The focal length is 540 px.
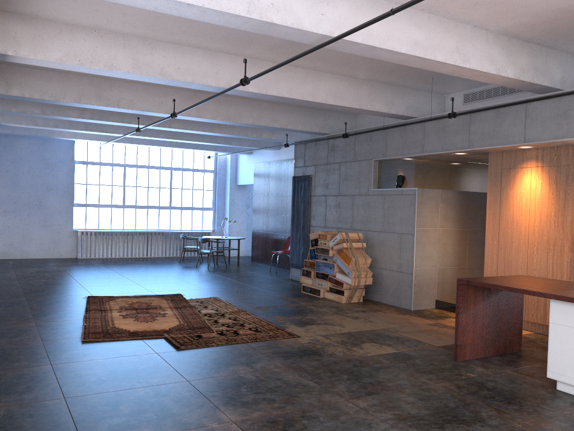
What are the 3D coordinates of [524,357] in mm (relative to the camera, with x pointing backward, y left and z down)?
(-6372, -2868, 1715)

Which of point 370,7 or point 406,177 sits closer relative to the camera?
point 370,7

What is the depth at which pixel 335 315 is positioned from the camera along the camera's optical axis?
28.4 feet

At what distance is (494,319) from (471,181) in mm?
4378

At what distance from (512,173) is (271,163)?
9195mm

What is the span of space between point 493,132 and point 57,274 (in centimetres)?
1009

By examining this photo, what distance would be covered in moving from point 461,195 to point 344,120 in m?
3.76

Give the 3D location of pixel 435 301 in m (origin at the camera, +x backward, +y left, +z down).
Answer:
(-9.56, -2.67, 1.55)

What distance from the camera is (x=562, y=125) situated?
22.7 ft

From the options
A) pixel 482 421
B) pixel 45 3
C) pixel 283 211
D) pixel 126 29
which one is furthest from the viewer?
pixel 283 211

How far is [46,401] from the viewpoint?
4.58m

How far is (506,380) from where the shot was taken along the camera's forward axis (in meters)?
5.46

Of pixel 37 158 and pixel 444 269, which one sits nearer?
pixel 444 269

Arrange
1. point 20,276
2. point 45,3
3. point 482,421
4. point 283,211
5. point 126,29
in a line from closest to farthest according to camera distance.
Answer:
point 482,421 < point 45,3 < point 126,29 < point 20,276 < point 283,211

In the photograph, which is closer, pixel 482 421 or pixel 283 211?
pixel 482 421

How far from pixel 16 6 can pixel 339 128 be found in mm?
7438

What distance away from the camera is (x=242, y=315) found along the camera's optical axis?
834 centimetres

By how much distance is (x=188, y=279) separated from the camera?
1252 cm

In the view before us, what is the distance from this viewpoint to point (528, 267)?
7842mm

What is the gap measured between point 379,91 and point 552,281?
4631 millimetres

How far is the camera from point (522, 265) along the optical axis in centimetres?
793

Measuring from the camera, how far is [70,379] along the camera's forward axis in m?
5.18

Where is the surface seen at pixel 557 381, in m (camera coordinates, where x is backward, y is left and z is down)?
(-5.20, -2.68, 1.64)
